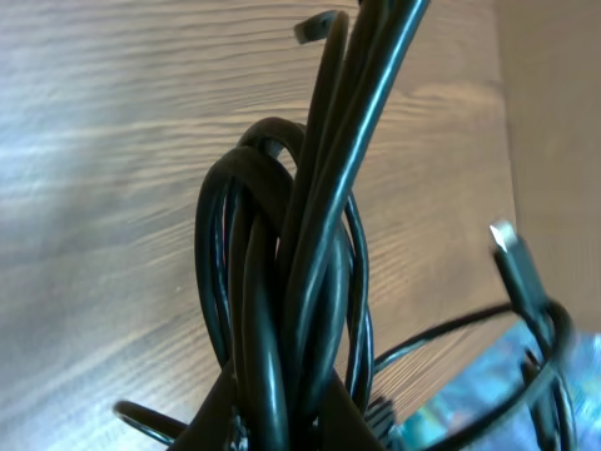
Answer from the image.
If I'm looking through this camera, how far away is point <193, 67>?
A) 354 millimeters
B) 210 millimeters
A

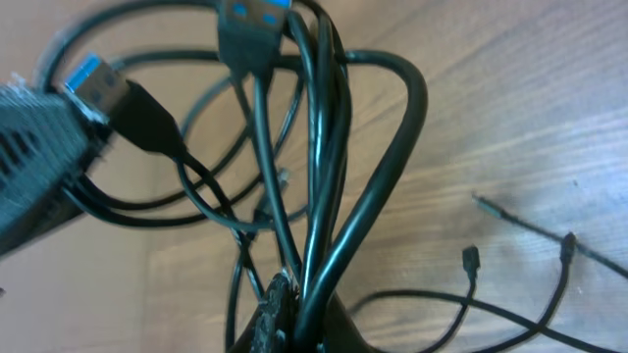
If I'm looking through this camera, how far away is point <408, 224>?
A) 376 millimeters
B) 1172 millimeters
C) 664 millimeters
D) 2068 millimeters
A

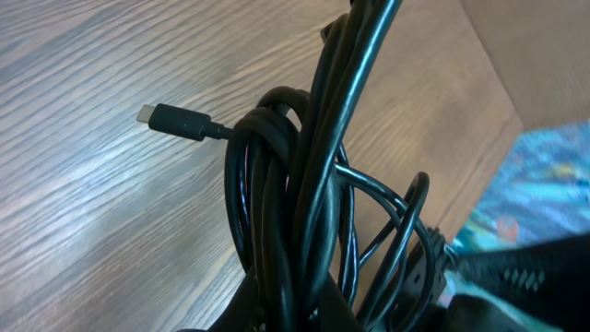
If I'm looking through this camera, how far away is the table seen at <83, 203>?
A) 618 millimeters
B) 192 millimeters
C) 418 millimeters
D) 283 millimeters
D

